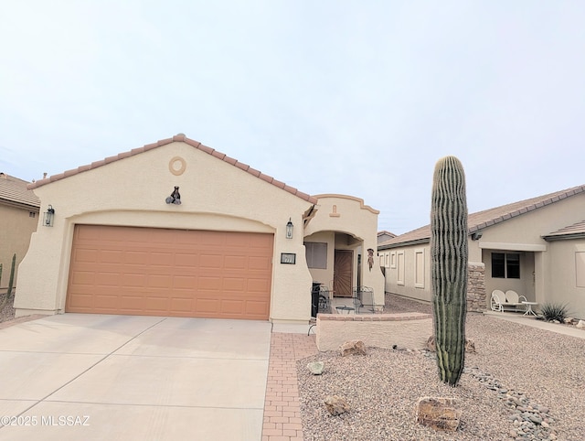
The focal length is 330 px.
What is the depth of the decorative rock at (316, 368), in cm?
518.2
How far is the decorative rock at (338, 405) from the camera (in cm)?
378.7
